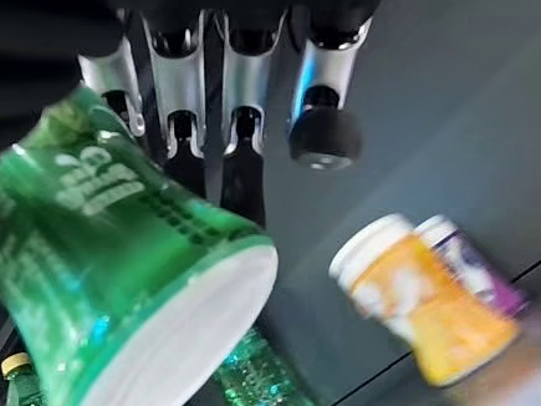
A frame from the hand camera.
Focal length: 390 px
Taking depth into account, what's the distance between pixel (x=429, y=0) and pixel (x=336, y=306), in centimetres? Tell me briefly. -> 29.9 centimeters or so.
Estimate how far from the lens pixel (x=494, y=107) is. Measure in centimetres. Tell me briefly. -> Somewhere near 34.4 centimeters.
How much distance separates the camera from pixel (x=336, y=306), in centimetres? Tell me briefly. -> The depth is 41.1 centimeters.
How far back from the lens is pixel (x=429, y=0), in centimetres? Tell me briefly. -> Close to 38.5 centimeters.
depth check: pixel (x=408, y=0) vs pixel (x=307, y=138), which is farther
Tell me briefly. -> Pixel (x=408, y=0), by depth.
need distance pixel (x=408, y=0) to pixel (x=494, y=107)
Measure in centimetres. Tell me briefly. -> About 13.5 centimeters.
For the log: distance between pixel (x=350, y=150) and pixel (x=258, y=305), in centimetres? Tell me briefly. -> Just about 4.9 centimeters.
